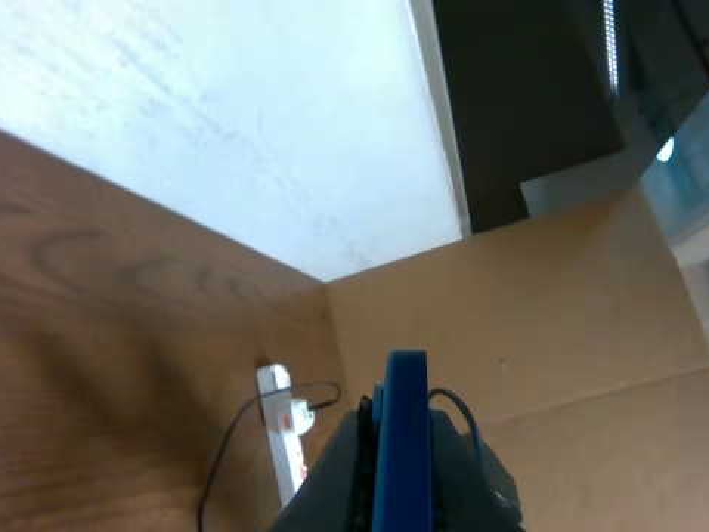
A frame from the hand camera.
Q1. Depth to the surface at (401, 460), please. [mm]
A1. 71 millimeters

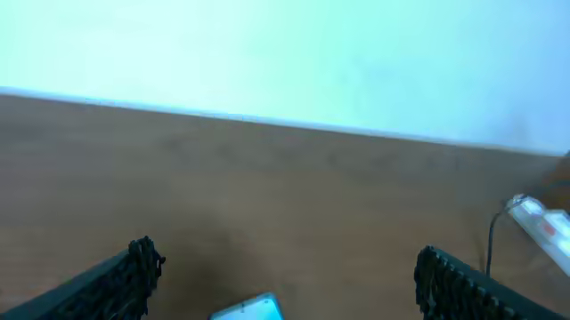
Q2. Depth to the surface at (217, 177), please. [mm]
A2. 448 millimeters

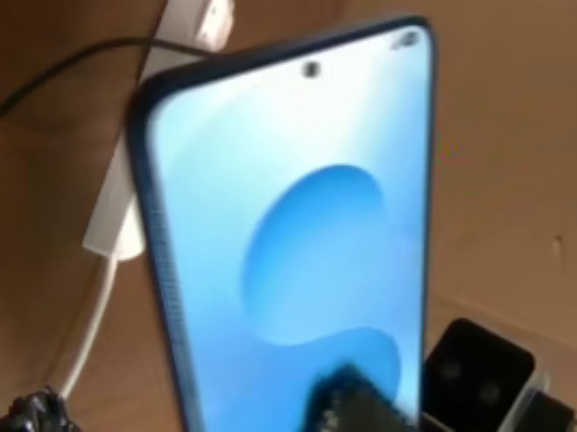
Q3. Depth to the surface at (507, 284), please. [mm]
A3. 823 millimeters

